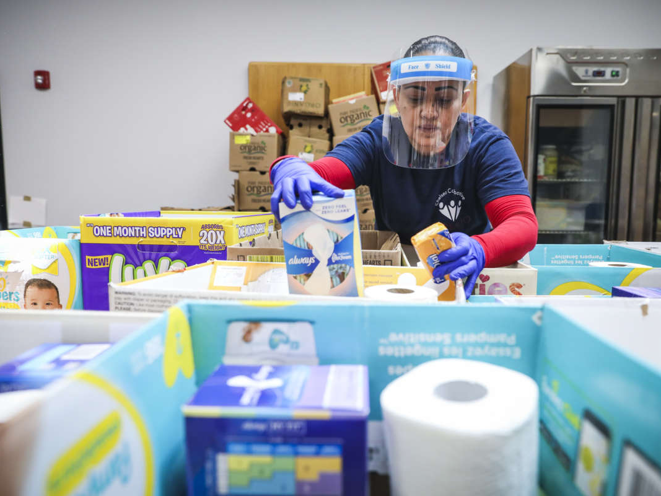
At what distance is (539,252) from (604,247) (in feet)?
0.81

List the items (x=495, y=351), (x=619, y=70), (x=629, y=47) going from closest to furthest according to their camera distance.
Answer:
1. (x=495, y=351)
2. (x=619, y=70)
3. (x=629, y=47)

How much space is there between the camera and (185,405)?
0.47 meters

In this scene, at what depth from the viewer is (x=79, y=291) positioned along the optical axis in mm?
1346

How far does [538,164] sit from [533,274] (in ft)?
8.15

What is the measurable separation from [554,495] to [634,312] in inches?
11.6

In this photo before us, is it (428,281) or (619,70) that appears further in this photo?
(619,70)

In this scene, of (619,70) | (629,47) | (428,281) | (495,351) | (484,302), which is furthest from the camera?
(629,47)

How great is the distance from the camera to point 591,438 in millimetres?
479

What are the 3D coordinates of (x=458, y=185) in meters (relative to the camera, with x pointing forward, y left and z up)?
(1.56, -0.47, 0.23)

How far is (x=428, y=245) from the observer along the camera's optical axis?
38.8 inches

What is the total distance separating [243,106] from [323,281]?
2616mm

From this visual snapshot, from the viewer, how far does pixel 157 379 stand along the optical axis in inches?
21.5

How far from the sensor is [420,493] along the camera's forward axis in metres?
0.47

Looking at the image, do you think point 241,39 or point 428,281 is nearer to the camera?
point 428,281

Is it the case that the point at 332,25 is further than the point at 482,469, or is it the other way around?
the point at 332,25

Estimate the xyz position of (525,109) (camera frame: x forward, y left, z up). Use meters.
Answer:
(2.99, -1.38, 0.98)

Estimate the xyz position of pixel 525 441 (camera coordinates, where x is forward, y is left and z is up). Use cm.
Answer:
(46, -21, -21)

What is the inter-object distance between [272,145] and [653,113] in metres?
2.66

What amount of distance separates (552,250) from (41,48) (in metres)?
4.28

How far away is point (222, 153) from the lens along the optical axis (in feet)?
12.3

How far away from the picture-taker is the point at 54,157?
3.89 meters

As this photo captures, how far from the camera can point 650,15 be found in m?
3.46
